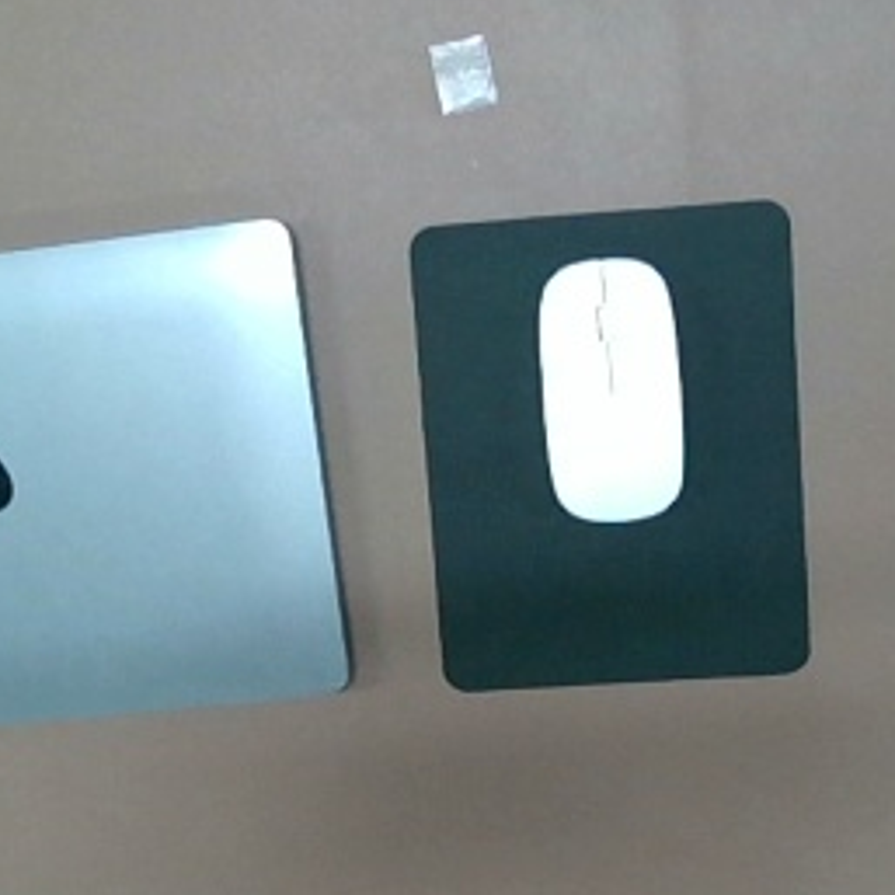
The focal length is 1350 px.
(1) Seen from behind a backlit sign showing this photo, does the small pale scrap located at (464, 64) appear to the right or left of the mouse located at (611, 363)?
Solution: Right.
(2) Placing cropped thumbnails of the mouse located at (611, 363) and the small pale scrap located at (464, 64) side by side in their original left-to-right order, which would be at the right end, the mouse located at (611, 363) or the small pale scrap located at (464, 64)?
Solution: The mouse.
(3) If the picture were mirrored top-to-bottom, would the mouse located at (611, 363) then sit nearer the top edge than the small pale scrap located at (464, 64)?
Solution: Yes.
